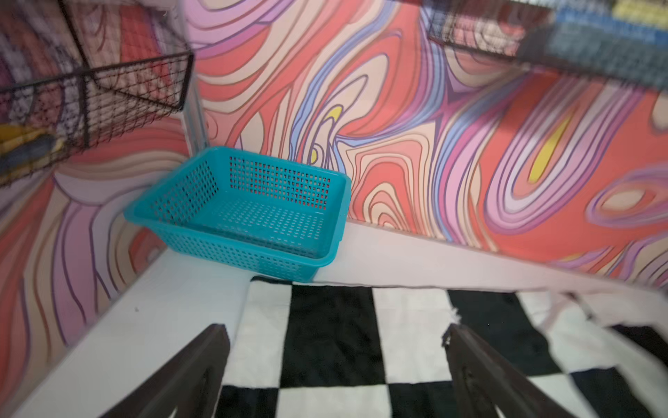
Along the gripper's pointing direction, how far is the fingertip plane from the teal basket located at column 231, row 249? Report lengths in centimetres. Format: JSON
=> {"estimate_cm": 24.9}
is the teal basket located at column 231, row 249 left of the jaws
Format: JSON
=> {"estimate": true}
